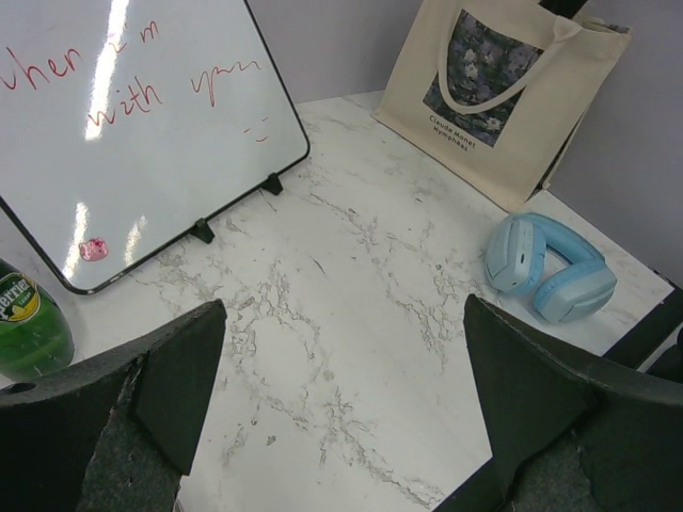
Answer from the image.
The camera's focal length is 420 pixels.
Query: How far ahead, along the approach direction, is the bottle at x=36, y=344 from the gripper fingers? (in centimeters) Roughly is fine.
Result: The bottle at x=36, y=344 is 10 cm ahead.
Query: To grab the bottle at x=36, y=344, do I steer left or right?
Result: The answer is left.
